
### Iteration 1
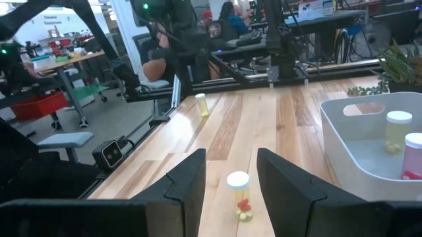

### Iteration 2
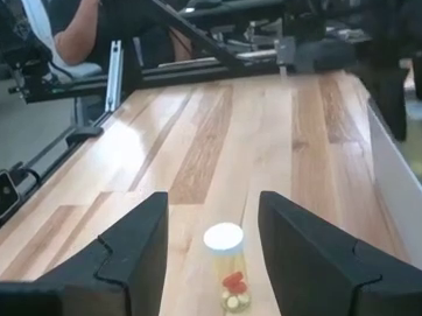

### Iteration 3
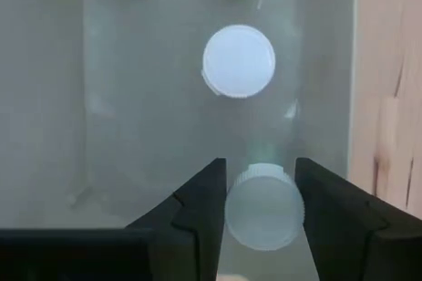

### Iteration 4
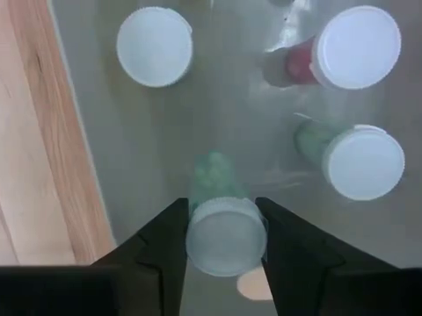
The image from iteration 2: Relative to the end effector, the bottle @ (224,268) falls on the right.
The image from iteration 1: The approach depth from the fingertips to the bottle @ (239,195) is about 113 millimetres.
